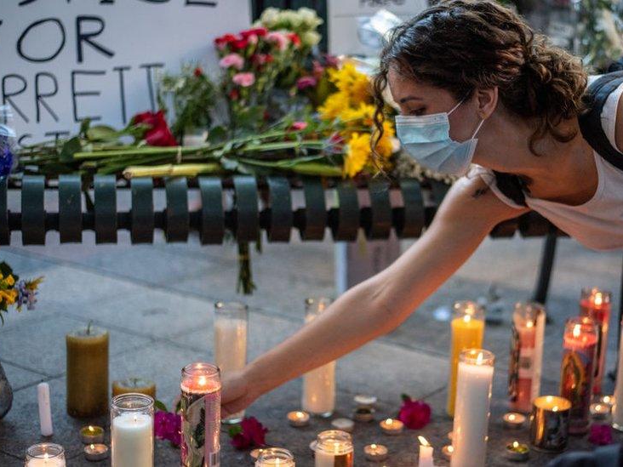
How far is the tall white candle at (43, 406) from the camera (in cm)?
232.4
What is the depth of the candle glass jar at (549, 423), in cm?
240.6
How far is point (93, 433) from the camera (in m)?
2.332
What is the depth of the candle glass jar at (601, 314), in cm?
278.7
